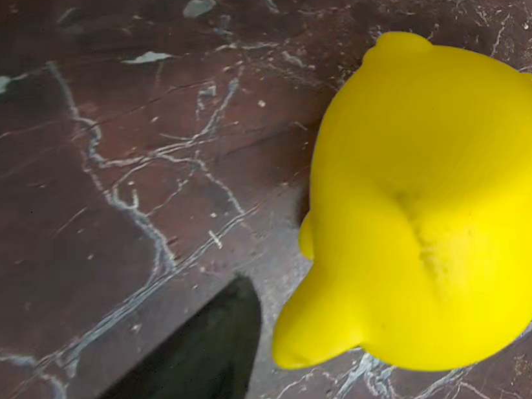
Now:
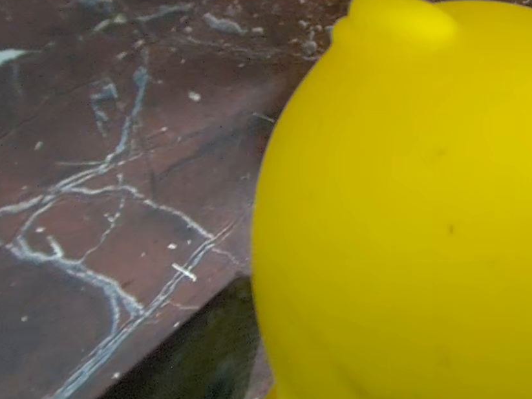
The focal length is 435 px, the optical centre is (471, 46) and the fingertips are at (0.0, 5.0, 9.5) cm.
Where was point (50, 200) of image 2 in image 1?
[146, 161]
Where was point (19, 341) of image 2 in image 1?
[78, 277]
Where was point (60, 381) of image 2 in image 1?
[92, 324]
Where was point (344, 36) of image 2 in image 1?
[374, 53]
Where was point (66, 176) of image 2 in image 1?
[163, 145]
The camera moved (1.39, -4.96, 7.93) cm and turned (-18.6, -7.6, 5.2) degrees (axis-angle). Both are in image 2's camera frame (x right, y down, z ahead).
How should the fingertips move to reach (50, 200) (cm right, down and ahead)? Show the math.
Same point in image 1: (146, 161)
Lens distortion: small
Without the rotation = (146, 161) rotated by (18.6, 7.6, -5.2) degrees = (242, 37)
Shift in x = 242 − 50 = 192 px
Pixels from centre = 242 − 471 = -229 px
Depth = (focal length × move right − pixels from centre × move ahead) / shift = (435 × 1.39 − (-229) × 7.93) / 192 = (604.65 − (-1815.97)) / 192 = 2420.62 / 192 = 12.6 cm
Right of the camera ≈ -12.3 cm
Down from the camera ≈ 4.2 cm
Offset = (right, down, depth) − fingertips = (-12.3, 4.2, 12.6) − (0.0, 5.0, 9.5) = (-12.3, -0.8, 3.1) cm
Between the fingers? no
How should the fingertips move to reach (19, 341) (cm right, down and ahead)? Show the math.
Same point in image 1: (78, 277)
Lens distortion: small
Without the rotation = (78, 277) rotated by (18.6, 7.6, -5.2) degrees = (218, 130)
Shift in y = 130 − 341 = -211 px
Pixels from centre = 130 − 46 = 84 px
Depth = (focal length × move down − pixels from centre × move ahead) / shift = (435 × (-4.96) − 84 × 7.93) / (-211) = (-2157.6 − 666.12) / (-211) = -2823.72 / (-211) = 13.4 cm
Right of the camera ≈ -14.0 cm
Down from the camera ≈ 8.5 cm
Offset = (right, down, depth) − fingertips = (-14.0, 8.5, 13.4) − (0.0, 5.0, 9.5) = (-14.0, 3.5, 3.9) cm
Between the fingers? no
